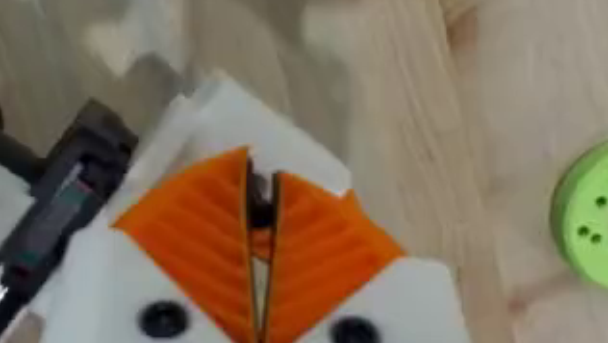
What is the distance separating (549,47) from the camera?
1.300 ft

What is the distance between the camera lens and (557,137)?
0.412 metres

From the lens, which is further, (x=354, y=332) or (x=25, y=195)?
(x=25, y=195)

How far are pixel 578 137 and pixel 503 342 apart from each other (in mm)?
131

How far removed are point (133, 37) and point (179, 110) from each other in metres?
0.177

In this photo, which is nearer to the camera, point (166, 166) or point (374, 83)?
point (166, 166)

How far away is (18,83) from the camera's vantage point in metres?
0.365

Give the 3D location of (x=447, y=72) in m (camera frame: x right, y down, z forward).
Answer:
(0.078, -0.055, 0.393)

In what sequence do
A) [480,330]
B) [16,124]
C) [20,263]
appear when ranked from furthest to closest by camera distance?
[480,330]
[16,124]
[20,263]

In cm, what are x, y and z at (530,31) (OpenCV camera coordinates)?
(12.2, -7.6, 39.2)

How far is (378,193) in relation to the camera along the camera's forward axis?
16.05 inches

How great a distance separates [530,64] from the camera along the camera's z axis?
15.66 inches

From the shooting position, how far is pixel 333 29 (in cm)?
37.8

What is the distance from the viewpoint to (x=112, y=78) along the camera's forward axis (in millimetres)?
370

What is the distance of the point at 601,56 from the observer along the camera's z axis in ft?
1.317

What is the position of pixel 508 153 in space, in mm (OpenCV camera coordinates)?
(115, -11, 411)

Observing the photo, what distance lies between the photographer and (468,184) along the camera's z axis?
41.3 centimetres

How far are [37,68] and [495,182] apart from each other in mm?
263

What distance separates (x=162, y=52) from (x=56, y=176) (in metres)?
0.194

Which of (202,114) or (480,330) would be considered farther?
(480,330)

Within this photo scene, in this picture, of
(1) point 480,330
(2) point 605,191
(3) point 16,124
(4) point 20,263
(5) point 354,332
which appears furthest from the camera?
(1) point 480,330

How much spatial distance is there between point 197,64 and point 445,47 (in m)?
0.135
